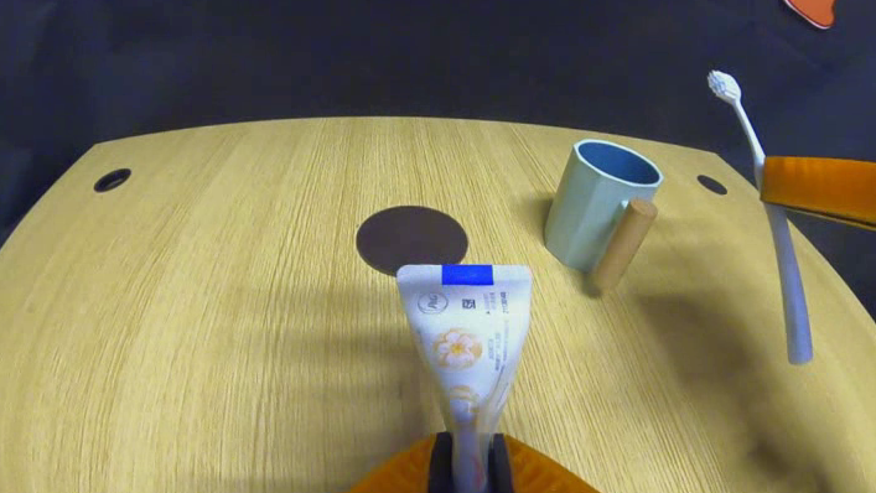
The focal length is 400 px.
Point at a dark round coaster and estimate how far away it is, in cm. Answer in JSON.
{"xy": [411, 238], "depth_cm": 31.8}
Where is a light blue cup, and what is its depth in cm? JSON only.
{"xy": [600, 202], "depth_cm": 27.6}
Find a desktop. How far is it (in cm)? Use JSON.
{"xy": [172, 375], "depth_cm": 19.5}
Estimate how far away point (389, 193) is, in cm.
35.6
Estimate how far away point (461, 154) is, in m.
0.430
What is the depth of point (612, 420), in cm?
22.9
